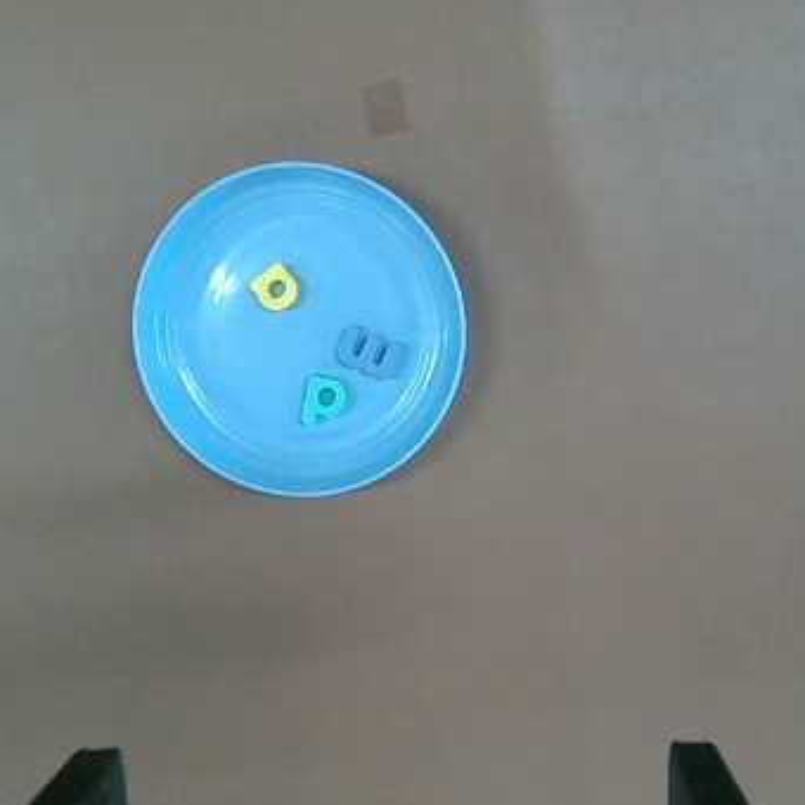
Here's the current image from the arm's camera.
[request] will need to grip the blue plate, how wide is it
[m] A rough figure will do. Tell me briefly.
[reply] The breadth of the blue plate is about 0.20 metres.
